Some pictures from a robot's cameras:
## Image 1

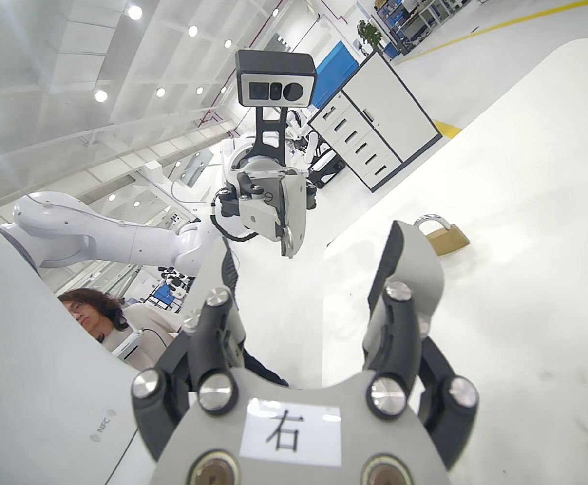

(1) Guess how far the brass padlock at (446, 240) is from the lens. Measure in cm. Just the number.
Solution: 27
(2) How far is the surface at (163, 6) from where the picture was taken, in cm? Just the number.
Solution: 303
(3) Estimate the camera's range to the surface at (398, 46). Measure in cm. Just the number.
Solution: 474
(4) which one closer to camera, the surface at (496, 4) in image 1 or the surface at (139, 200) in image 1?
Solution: surface at (496, 4) in image 1
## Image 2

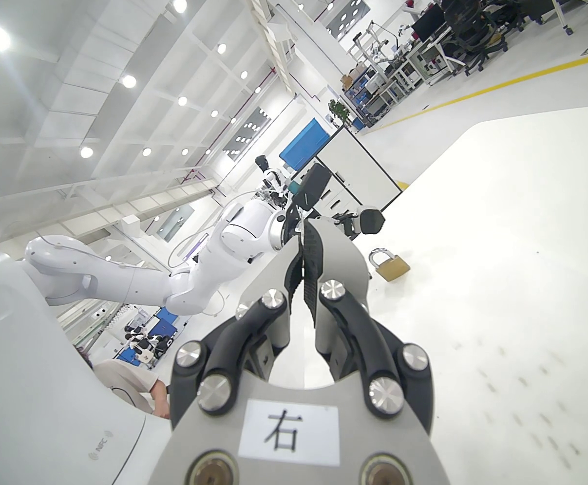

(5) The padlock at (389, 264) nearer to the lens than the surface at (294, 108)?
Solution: Yes
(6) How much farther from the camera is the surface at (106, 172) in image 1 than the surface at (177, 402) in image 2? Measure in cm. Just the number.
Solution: 409
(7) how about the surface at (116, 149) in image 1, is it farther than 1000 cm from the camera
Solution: No
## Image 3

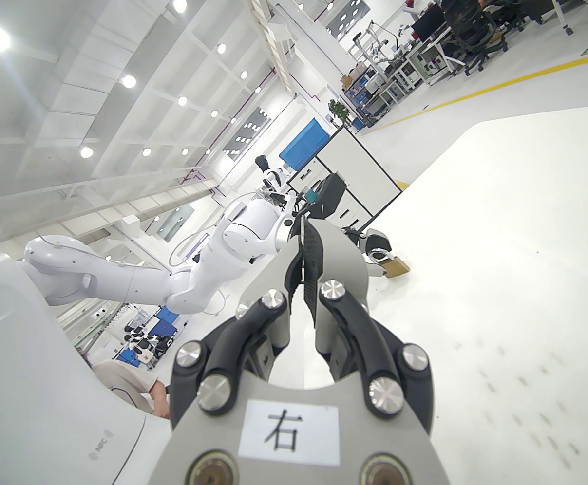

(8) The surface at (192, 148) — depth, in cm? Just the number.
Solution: 592
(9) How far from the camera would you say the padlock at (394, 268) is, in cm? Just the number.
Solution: 37
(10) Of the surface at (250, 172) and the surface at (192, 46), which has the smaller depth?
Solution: surface at (192, 46)
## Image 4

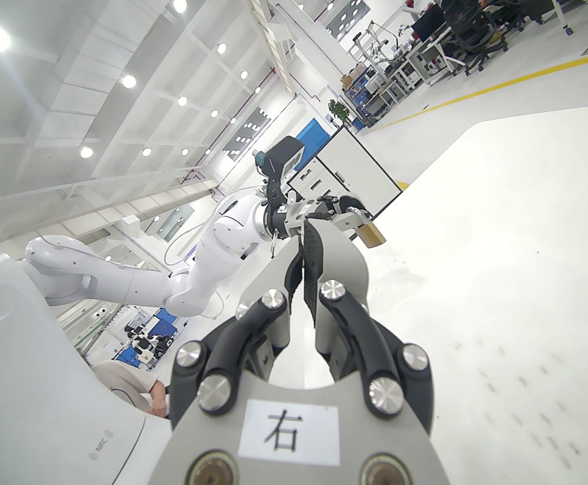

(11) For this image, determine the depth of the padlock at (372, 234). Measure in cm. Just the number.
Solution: 32
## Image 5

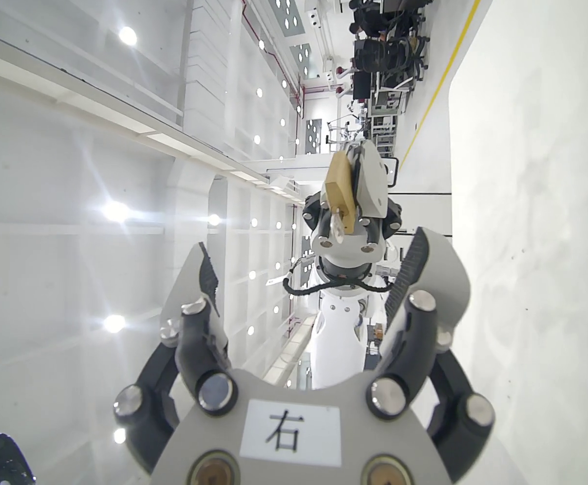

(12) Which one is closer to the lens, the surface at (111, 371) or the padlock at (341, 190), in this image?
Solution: padlock at (341, 190)
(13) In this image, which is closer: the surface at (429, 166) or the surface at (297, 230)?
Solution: surface at (429, 166)
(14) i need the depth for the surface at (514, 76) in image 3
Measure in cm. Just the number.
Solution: 209
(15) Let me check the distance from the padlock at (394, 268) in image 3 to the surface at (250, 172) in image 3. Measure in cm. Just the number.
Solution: 614
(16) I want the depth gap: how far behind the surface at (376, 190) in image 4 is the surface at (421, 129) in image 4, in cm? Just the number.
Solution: 95
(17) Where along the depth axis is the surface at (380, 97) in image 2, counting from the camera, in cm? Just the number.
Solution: 555
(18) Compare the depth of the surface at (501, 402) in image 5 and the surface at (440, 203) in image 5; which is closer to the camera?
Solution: surface at (501, 402) in image 5
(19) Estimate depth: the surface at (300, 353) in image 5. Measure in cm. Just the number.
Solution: 648
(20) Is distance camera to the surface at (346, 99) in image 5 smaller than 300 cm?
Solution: No
